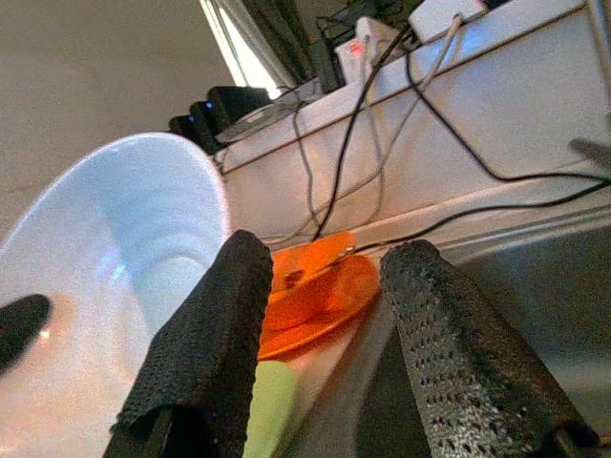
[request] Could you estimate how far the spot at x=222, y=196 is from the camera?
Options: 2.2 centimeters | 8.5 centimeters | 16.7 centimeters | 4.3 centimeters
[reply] 16.7 centimeters
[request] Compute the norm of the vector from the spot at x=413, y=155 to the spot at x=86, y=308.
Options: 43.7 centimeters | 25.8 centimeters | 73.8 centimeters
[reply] 43.7 centimeters
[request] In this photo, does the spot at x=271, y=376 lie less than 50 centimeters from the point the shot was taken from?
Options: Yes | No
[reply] Yes
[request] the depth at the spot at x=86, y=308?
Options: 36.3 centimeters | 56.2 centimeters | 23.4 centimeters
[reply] 23.4 centimeters
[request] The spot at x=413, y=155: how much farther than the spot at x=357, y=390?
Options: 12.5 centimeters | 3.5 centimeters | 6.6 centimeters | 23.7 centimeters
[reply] 23.7 centimeters
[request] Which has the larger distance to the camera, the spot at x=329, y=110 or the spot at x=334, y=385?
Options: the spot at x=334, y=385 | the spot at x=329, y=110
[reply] the spot at x=329, y=110
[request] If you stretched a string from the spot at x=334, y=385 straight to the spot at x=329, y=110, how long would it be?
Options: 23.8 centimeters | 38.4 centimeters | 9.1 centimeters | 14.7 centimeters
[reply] 38.4 centimeters
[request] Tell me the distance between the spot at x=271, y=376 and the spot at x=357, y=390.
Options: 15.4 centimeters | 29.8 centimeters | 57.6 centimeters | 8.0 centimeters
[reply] 8.0 centimeters
